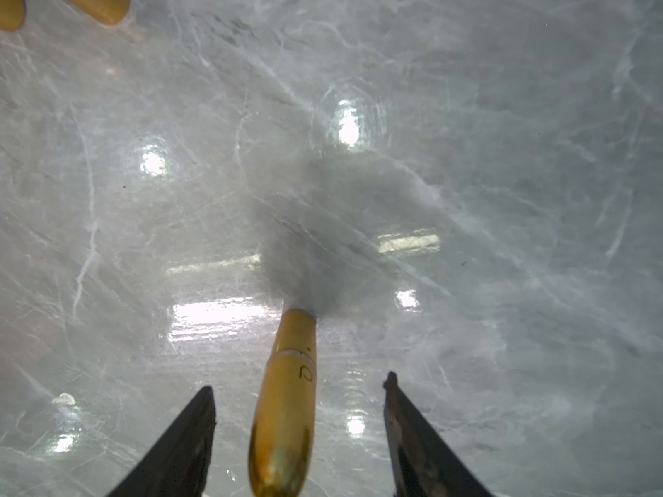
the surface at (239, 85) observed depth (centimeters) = 11.0
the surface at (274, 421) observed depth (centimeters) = 7.8
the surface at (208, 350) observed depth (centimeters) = 13.8
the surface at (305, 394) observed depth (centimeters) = 8.9
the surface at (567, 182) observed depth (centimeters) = 12.5
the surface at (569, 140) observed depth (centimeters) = 12.1
